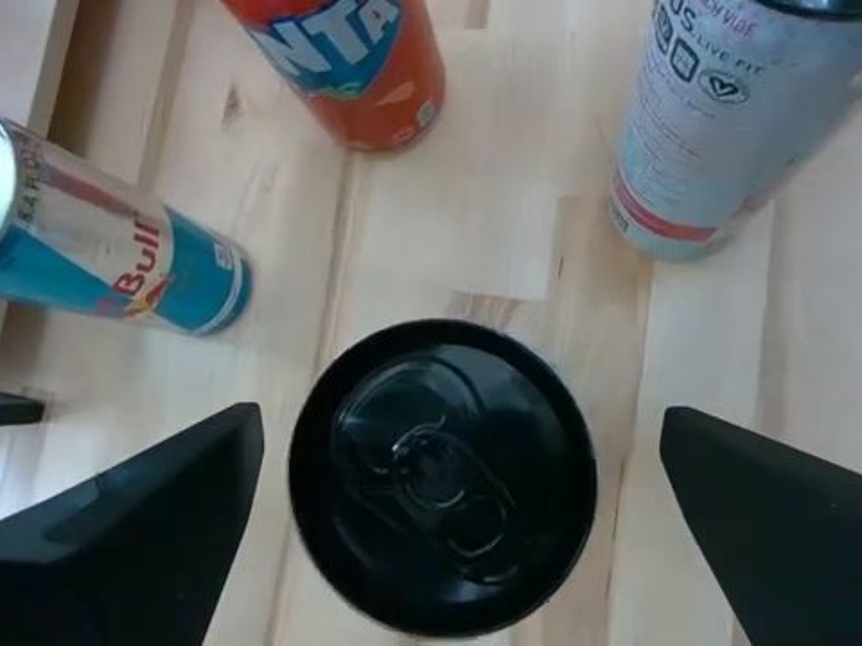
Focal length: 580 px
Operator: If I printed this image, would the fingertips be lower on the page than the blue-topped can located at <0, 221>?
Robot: yes
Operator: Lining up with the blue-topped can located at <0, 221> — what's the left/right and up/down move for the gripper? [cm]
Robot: left: 12.1, up: 2.9
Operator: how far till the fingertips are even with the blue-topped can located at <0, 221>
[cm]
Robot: 5.9
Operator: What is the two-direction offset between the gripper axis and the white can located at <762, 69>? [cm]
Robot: right: 5.8, up: 6.5
